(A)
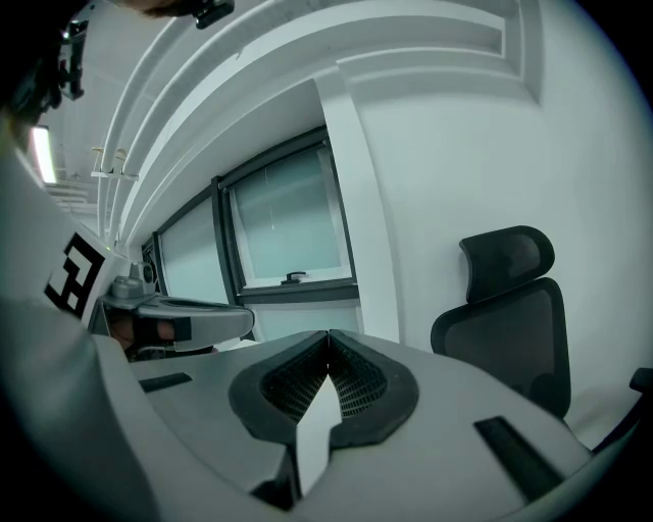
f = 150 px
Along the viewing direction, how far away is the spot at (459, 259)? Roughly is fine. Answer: roughly 38 cm
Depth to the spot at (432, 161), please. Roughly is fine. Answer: roughly 37 cm
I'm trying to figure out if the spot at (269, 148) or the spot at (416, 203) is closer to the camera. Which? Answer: the spot at (416, 203)
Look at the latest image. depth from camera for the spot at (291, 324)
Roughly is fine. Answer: roughly 94 cm
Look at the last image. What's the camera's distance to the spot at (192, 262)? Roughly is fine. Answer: roughly 124 cm
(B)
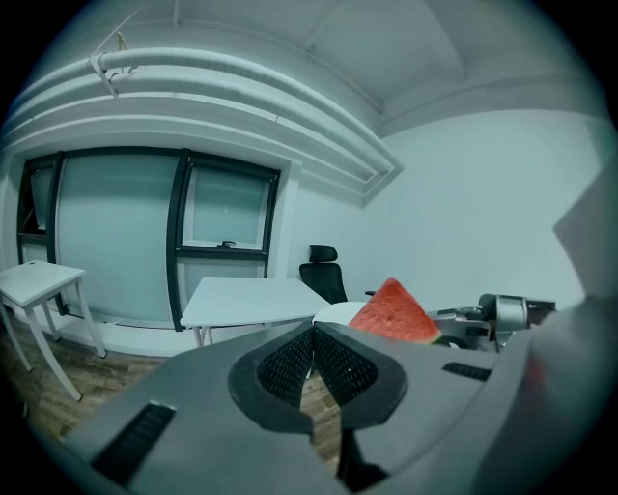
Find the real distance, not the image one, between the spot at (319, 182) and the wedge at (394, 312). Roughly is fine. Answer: roughly 145 cm
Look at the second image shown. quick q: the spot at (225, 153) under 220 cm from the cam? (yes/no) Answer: yes
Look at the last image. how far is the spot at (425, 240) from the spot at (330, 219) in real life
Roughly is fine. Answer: roughly 93 cm
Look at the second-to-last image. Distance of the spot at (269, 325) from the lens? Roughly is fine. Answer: roughly 100 cm
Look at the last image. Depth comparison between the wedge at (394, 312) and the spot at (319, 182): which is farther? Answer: the spot at (319, 182)
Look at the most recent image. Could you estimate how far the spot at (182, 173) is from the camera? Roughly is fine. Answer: roughly 91 cm
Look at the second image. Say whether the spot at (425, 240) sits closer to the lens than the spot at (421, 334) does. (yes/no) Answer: no
